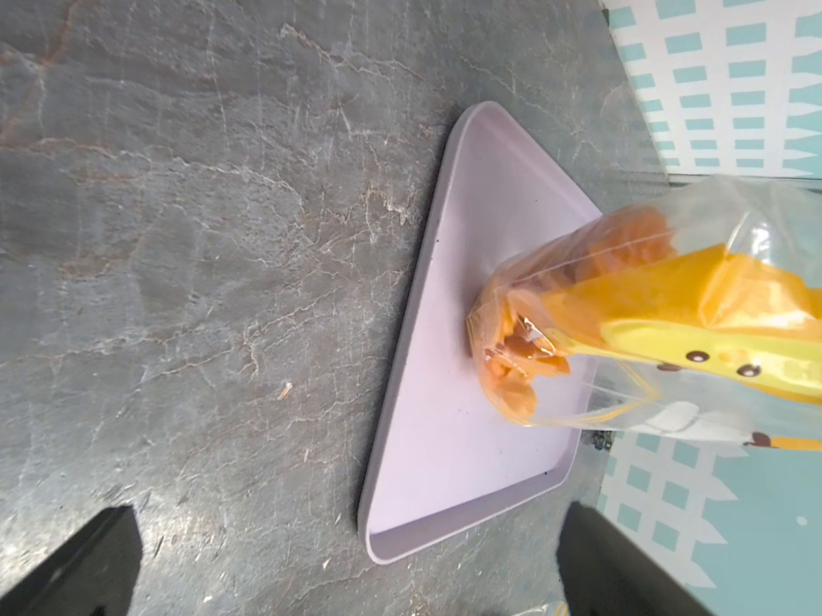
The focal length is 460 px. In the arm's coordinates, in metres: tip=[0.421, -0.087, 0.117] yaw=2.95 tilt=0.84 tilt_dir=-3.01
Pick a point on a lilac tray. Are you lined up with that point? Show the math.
Lilac tray: at (458, 465)
Spot straight below the gripper: (140, 381)
Offset right in the picture ≈ 0.225 m
Offset up in the picture ≈ -0.140 m
Picture right, in the arm's axes = (cos(yaw), sin(yaw)) = (cos(2.95), sin(2.95)) = (-0.982, 0.190)
Picture up, in the arm's axes = (-sin(yaw), cos(yaw)) = (-0.190, -0.982)
Move = offset right × picture right + offset up × picture up = 0.225 × (-0.982, 0.190) + (-0.140) × (-0.190, -0.982) = (-0.194, 0.180) m
Goal = tip + move = (0.421, -0.087) + (-0.194, 0.180) = (0.227, 0.093) m
Distance to move = √((-0.194)² + 0.180²) = 0.265 m
Lined up (within 0.02 m)? 0.265 ≥ 0.02, so no
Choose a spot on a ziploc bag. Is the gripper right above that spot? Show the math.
Ziploc bag: at (745, 312)
Spot straight below the gripper: (140, 381)
Offset right in the picture ≈ 0.157 m
Offset up in the picture ≈ 0.020 m
Picture right, in the arm's axes = (cos(yaw), sin(yaw)) = (cos(2.95), sin(2.95)) = (-0.982, 0.190)
Picture up, in the arm's axes = (-sin(yaw), cos(yaw)) = (-0.190, -0.982)
Move = offset right × picture right + offset up × picture up = 0.157 × (-0.982, 0.190) + 0.020 × (-0.190, -0.982) = (-0.158, 0.010) m
Goal = tip + move = (0.421, -0.087) + (-0.158, 0.010) = (0.263, -0.077) m
Distance to move = √((-0.158)² + 0.010²) = 0.158 m
Lined up (within 0.02 m)? 0.158 ≥ 0.02, so no
